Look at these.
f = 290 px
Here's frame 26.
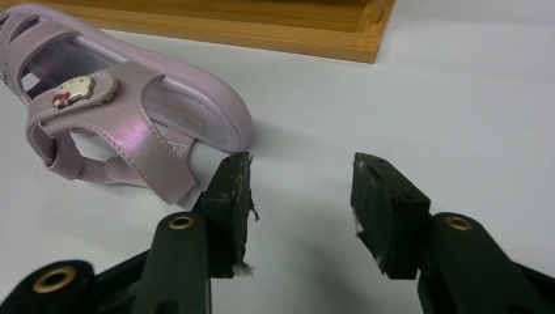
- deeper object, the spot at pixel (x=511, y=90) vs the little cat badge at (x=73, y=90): spot at pixel (x=511, y=90)
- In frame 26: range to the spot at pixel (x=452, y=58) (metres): 0.19
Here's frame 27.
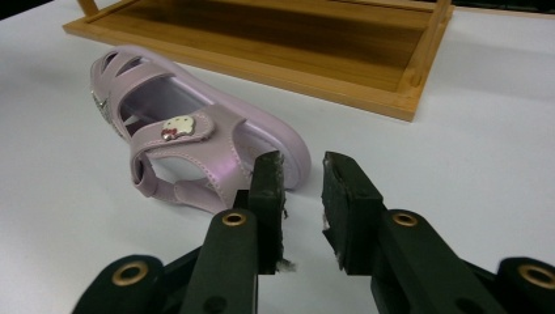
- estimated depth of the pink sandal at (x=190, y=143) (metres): 0.13
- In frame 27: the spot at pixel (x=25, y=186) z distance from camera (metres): 0.21
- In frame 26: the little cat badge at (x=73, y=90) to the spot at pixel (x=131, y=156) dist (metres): 0.04
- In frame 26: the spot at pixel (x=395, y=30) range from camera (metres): 0.22
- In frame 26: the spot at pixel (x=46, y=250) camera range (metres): 0.14
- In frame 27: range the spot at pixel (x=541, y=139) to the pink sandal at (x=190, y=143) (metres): 0.24
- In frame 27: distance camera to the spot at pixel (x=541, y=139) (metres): 0.20
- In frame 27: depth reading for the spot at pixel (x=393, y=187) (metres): 0.18
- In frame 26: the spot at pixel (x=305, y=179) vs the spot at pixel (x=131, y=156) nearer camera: spot at pixel (x=131, y=156)
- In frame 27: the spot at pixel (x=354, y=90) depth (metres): 0.24
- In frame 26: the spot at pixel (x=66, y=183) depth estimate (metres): 0.17
